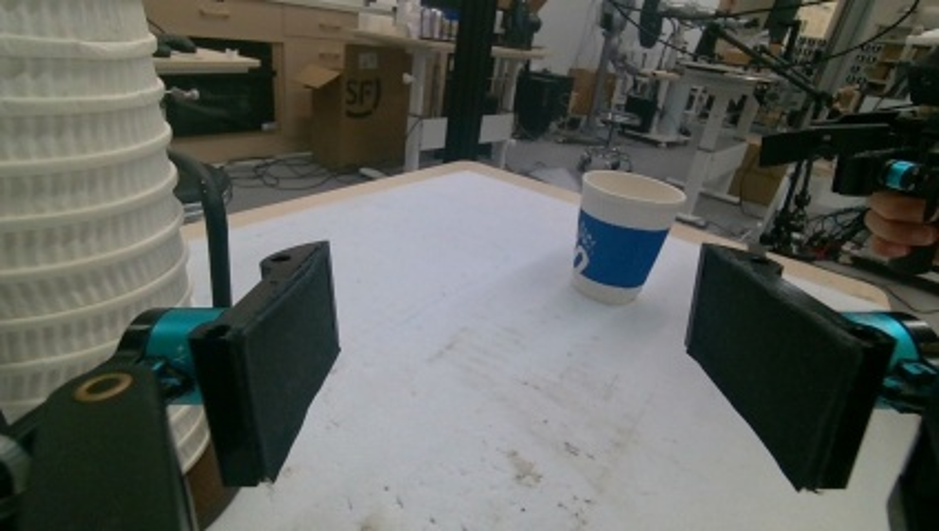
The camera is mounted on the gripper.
Q1. What does the cup measure lengthwise?
A. 5.4 cm B. 11.1 cm C. 2.6 cm
A1. B. 11.1 cm

Q2. check: width of the cup < 16 cm?
A. No B. Yes
A2. B. Yes

Q3. Estimate how far from the lens the cup is.
A. 34.3 cm B. 68.7 cm
A3. A. 34.3 cm

